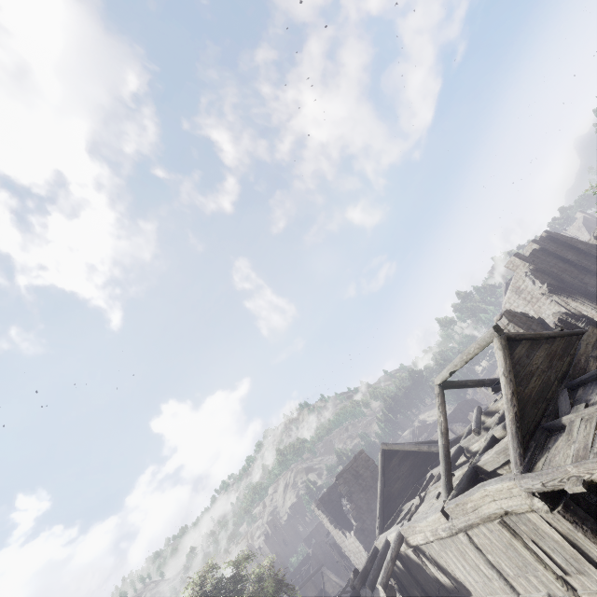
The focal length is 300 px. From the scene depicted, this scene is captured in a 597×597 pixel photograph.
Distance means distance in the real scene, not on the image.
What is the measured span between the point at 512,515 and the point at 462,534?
121 inches

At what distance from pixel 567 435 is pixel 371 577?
1289 centimetres

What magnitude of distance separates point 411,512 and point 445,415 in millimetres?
5703

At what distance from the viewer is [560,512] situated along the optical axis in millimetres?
7426

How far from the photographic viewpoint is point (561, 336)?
1222 centimetres

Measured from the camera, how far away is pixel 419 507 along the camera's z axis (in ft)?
50.2

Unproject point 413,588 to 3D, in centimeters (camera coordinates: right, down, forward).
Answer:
(616, 1548, 1595)

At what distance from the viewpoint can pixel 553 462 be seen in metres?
7.85

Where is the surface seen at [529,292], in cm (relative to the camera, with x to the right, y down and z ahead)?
(2183, -57, 2822)

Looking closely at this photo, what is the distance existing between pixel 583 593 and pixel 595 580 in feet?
2.70

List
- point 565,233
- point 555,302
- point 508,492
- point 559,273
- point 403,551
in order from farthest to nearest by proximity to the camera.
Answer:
point 565,233 > point 559,273 > point 555,302 > point 403,551 > point 508,492

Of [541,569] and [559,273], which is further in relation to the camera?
[559,273]

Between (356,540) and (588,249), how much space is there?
3659 cm

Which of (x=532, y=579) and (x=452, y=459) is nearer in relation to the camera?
(x=532, y=579)

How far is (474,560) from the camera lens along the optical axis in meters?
11.0

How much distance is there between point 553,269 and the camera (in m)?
27.8

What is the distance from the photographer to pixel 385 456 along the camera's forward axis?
70.8 feet

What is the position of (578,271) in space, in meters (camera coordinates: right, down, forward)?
(26.41, -2.50, 28.12)

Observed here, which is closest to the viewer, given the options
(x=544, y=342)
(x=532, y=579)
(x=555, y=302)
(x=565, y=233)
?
(x=532, y=579)

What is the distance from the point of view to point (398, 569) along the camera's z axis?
1655cm

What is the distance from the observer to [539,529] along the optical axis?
826cm

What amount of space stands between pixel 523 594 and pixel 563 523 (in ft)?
14.5

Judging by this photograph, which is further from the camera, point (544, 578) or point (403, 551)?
point (403, 551)
